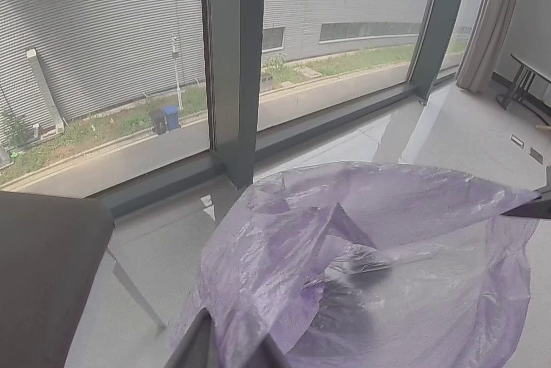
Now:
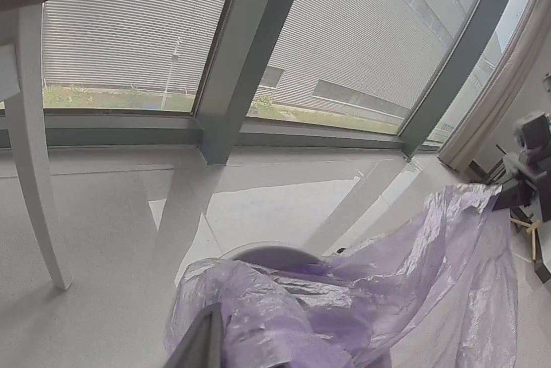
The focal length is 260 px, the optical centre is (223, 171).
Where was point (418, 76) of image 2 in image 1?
[411, 22]
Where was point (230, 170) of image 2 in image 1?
[257, 187]
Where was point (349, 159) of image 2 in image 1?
[364, 129]
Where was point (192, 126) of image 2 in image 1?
[215, 162]
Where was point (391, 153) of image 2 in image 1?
[406, 102]
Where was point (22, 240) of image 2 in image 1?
[123, 301]
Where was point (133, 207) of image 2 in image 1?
[192, 248]
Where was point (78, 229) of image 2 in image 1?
[159, 279]
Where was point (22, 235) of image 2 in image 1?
[122, 297]
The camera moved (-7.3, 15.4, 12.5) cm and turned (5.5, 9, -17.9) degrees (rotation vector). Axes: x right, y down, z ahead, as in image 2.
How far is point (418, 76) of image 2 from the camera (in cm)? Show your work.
Same point in image 1: (411, 22)
Lens distortion: too large to triangulate
Depth by eye ~ 117.8 cm
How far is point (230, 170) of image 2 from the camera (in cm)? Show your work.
Same point in image 1: (257, 187)
Lens distortion: small
Corrected for the turn = (257, 187) rotated by (-5.5, -9, 17.9) degrees = (206, 215)
Shift in y = 215 - 170 = 45 px
Pixels from centre = 215 - 171 = 44 px
Depth = (focal length * move down - pixels from centre * move ahead) / shift = (260 * 15.4 - 44 * 12.5) / 45 = (4004 - 550) / 45 = 3454 / 45 = 76.8 cm
